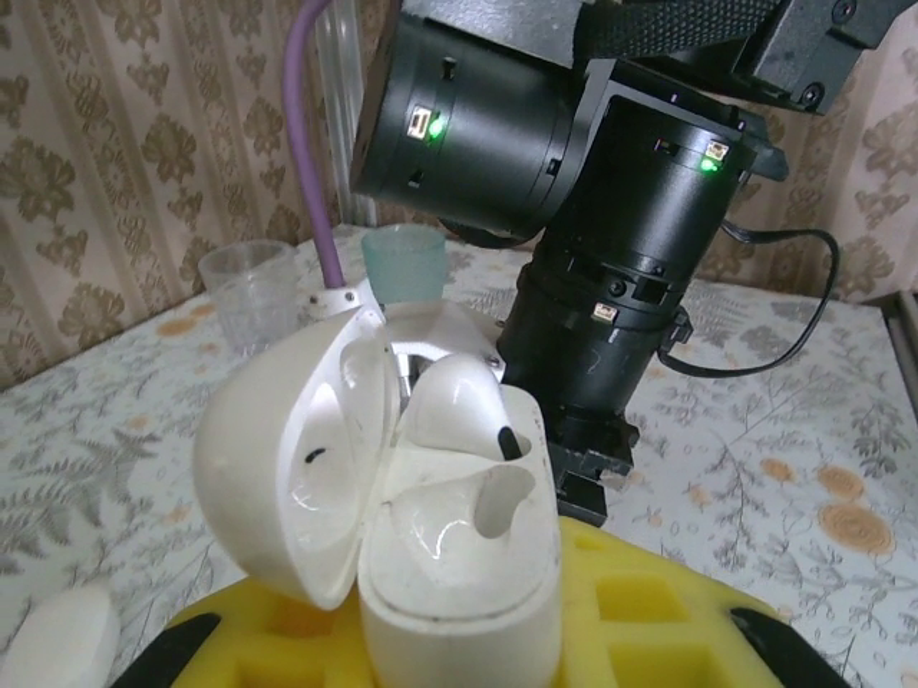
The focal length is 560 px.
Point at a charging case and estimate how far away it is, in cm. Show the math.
Location: (330, 488)
Edge pixels: (198, 497), (554, 497)
Apparent span = 554 - 198 = 356 px
Actual span ≈ 3.7 cm
Distance = focal length · actual span / apparent span = 560 · 3.7 / 356 = 5.8 cm
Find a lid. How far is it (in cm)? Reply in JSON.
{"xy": [294, 433], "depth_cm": 5.3}
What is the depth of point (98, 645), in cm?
26.2
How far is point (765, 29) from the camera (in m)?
0.14
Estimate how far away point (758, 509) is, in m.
0.35
